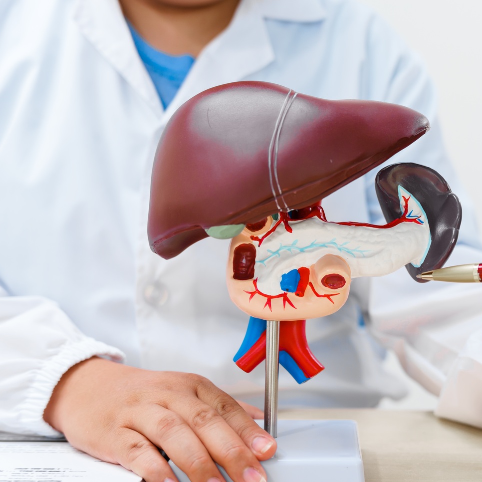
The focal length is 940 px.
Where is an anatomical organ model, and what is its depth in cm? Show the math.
Pixel: (281, 211)
Opposite edges: (155, 166), (451, 247)
Span in the image = sqrt((451 - 155)^2 + (247 - 166)^2) = 307 px
Real span: about 16.7 cm
Distance = focal length * real span / span in the image = 940 * 16.7 / 307 = 51.1 cm
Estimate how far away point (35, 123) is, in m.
0.741
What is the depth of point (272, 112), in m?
0.492
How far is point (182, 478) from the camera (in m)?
0.535
